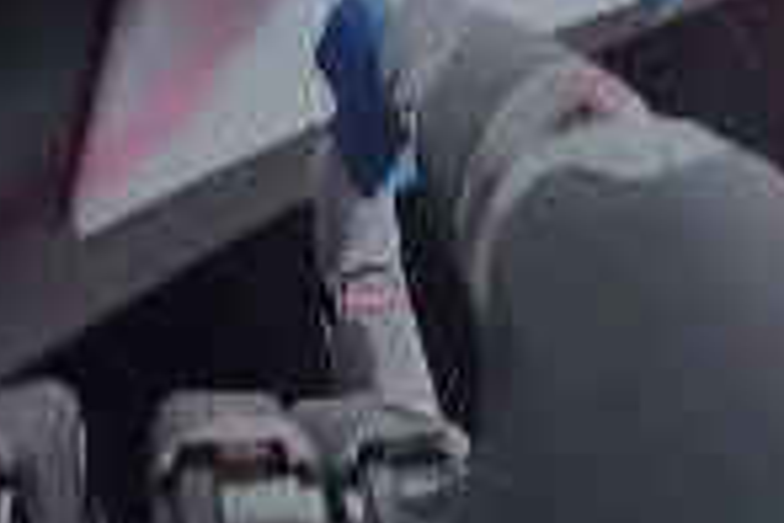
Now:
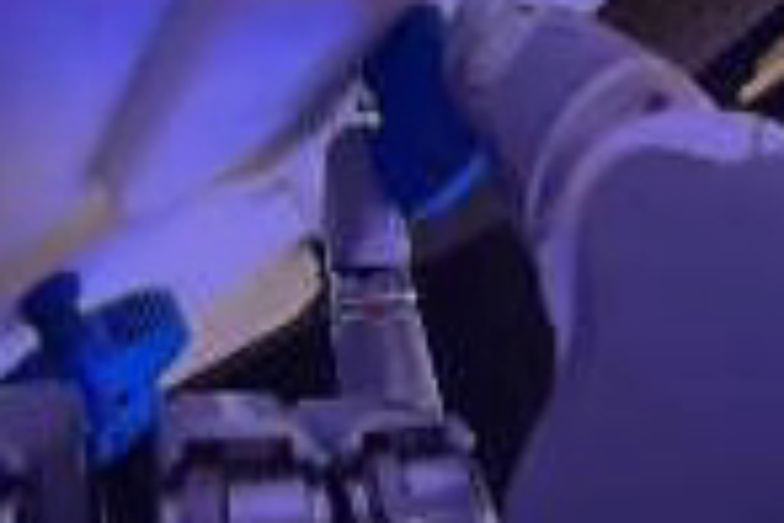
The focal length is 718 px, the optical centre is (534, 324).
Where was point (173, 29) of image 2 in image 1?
out of view
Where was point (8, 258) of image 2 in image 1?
out of view
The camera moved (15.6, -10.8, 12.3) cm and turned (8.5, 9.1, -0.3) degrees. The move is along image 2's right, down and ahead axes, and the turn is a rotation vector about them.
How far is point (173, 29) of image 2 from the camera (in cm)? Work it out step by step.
Same point in image 1: out of view, so can't triangulate
Depth ≈ 9.0 cm
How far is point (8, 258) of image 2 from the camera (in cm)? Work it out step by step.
Same point in image 1: out of view, so can't triangulate
Depth ≈ 10.8 cm
